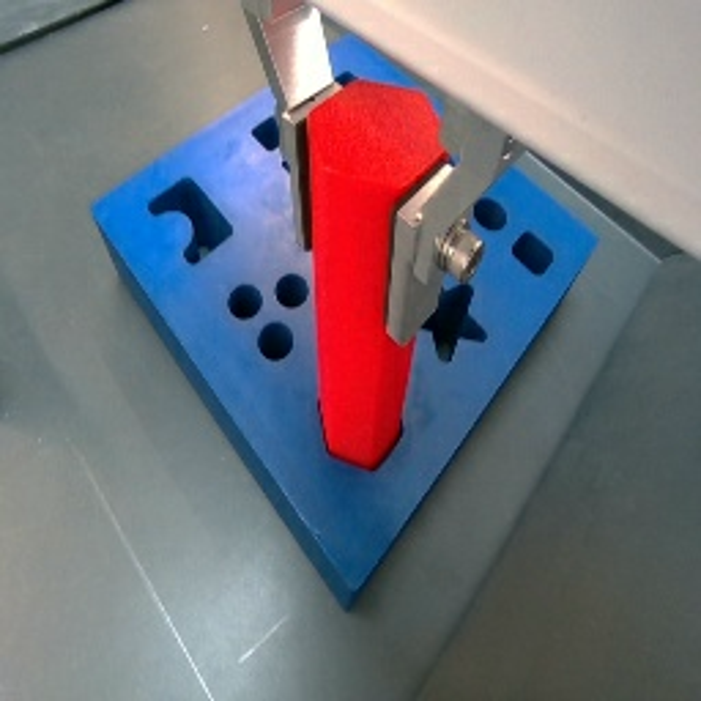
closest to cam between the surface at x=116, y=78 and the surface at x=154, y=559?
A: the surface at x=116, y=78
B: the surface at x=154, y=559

B

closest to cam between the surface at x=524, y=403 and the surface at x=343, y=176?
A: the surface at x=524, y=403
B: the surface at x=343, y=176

B

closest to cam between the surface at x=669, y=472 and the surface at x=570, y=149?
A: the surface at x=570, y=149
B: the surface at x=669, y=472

A

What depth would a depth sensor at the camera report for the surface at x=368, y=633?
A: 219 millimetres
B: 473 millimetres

A

